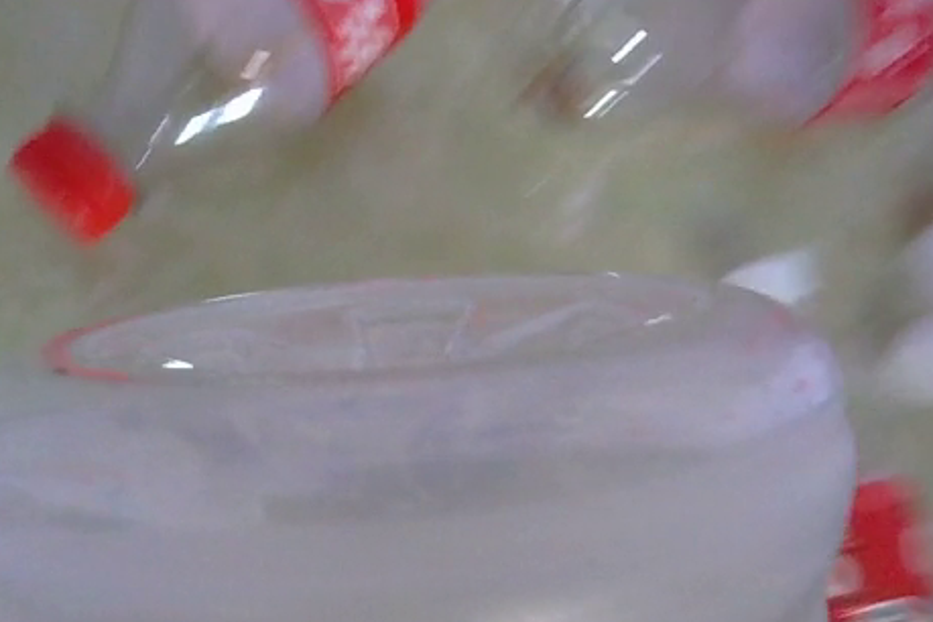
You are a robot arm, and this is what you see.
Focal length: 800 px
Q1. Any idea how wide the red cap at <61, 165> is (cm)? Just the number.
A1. 2.1

